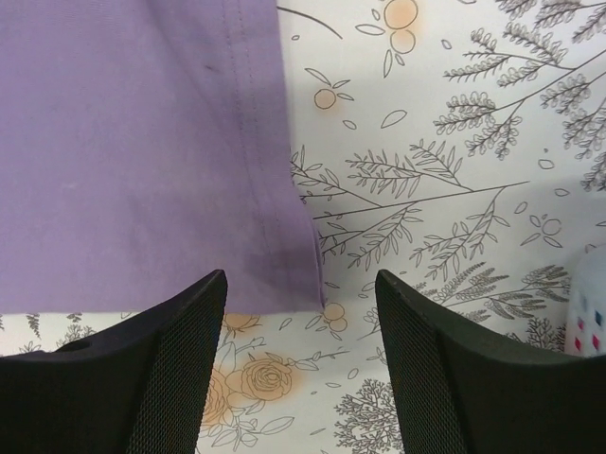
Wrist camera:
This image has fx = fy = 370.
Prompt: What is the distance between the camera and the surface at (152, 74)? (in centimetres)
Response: ~15.0 centimetres.

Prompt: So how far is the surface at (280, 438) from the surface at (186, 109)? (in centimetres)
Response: ~17.6 centimetres.

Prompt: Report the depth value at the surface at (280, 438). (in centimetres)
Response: ~20.4 centimetres.

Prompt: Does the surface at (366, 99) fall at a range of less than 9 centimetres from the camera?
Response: No.

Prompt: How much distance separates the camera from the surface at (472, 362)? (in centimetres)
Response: ~6.5 centimetres.

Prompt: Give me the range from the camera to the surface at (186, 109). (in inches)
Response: ~6.0 inches.

